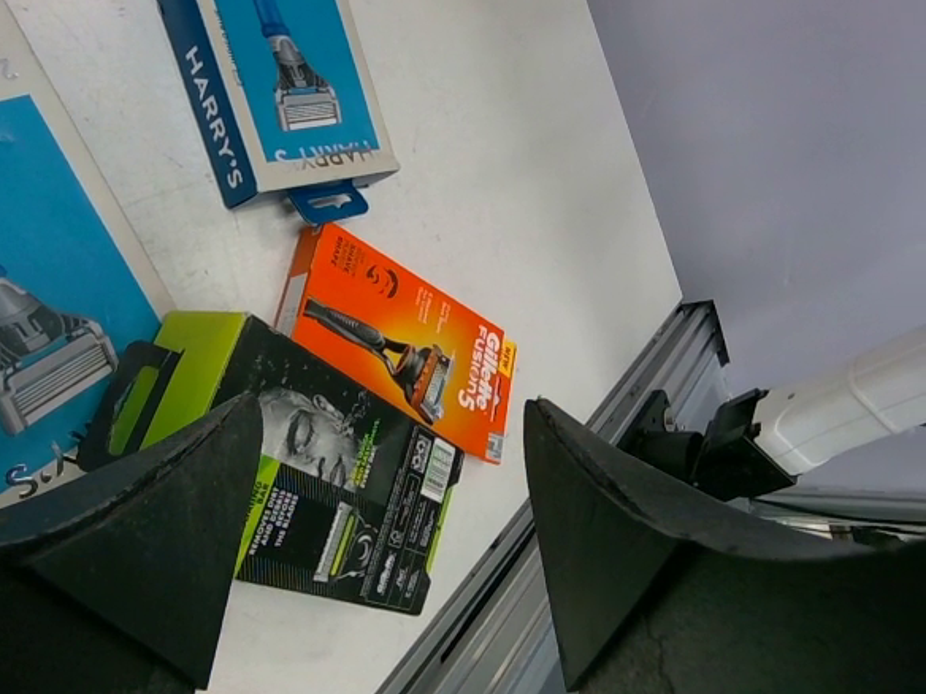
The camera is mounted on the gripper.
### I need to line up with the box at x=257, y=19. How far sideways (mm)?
85 millimetres left

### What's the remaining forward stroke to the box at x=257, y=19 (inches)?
10.4 inches

